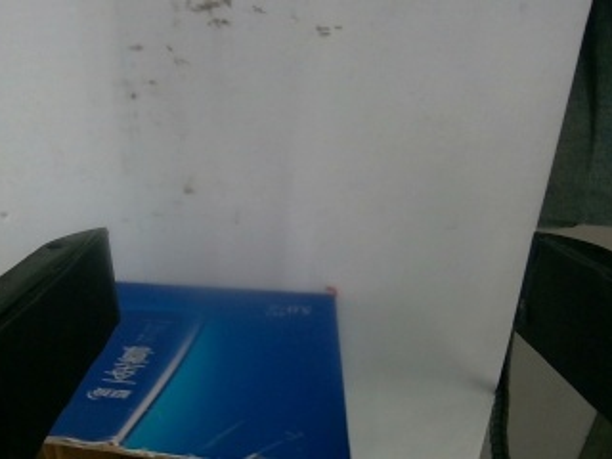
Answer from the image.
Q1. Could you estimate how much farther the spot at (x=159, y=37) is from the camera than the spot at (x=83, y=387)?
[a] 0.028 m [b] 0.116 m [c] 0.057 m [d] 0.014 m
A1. c

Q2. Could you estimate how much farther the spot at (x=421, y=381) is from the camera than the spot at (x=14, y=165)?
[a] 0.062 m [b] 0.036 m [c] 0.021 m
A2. a

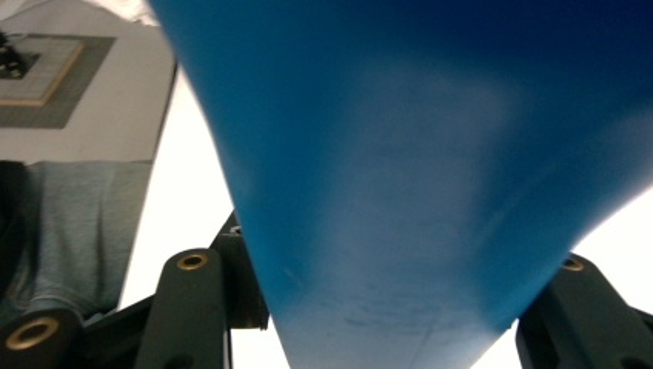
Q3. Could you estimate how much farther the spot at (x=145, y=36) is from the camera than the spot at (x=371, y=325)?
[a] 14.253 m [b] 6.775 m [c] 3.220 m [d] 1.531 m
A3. d

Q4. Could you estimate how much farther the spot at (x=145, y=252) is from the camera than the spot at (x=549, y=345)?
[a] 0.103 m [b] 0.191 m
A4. b

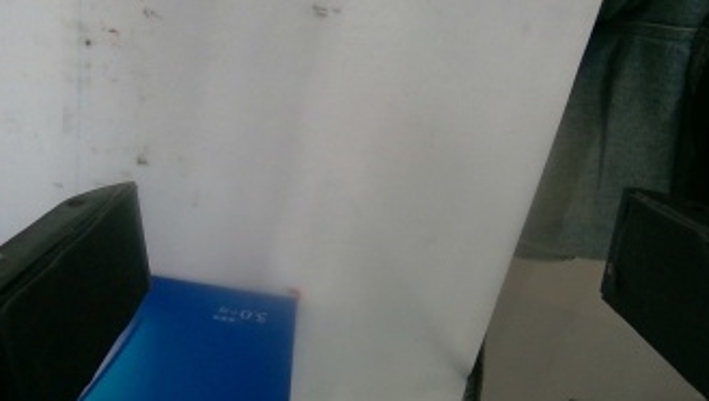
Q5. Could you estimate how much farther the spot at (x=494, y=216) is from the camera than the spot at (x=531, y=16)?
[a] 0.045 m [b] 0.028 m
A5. a

